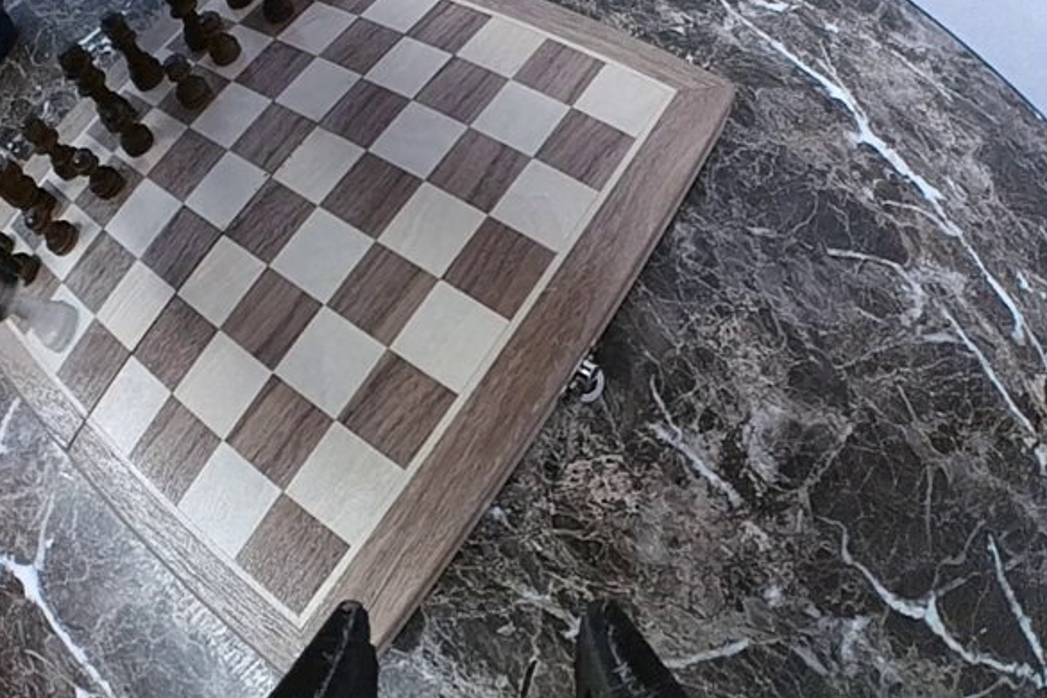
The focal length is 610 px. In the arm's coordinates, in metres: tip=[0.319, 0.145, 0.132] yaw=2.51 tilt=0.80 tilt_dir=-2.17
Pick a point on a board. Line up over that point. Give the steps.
Board: at (344, 289)
Going straight down, the gripper lands at: (489, 579)
Offset right in the image ≈ -0.051 m
Offset up in the image ≈ 0.103 m
Image right, in the arm's axes = (cos(yaw), sin(yaw)) = (cos(2.51), sin(2.51)) = (-0.807, 0.590)
Image up, in the arm's axes = (-sin(yaw), cos(yaw)) = (-0.590, -0.807)
Move = offset right * image right + offset up * image up = -0.051 * (-0.807, 0.590) + 0.103 * (-0.590, -0.807) = (-0.020, -0.113) m
New position = tip + move = (0.319, 0.145) + (-0.020, -0.113) = (0.299, 0.032) m
Distance to move = sqrt((-0.020)^2 + (-0.113)^2) = 0.115 m
Already lined up (within 0.02 m)? 0.115 >= 0.02, so no
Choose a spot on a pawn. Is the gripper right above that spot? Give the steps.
Pawn: at (278, 4)
Going straight down, the gripper lands at: (489, 579)
Offset right in the image ≈ -0.099 m
Offset up in the image ≈ 0.255 m
Image right, in the arm's axes = (cos(yaw), sin(yaw)) = (cos(2.51), sin(2.51)) = (-0.807, 0.590)
Image up, in the arm's axes = (-sin(yaw), cos(yaw)) = (-0.590, -0.807)
Move = offset right * image right + offset up * image up = -0.099 * (-0.807, 0.590) + 0.255 * (-0.590, -0.807) = (-0.071, -0.264) m
New position = tip + move = (0.319, 0.145) + (-0.071, -0.264) = (0.248, -0.119) m
Distance to move = sqrt((-0.071)^2 + (-0.264)^2) = 0.273 m
Lined up (within 0.02 m)? 0.273 >= 0.02, so no
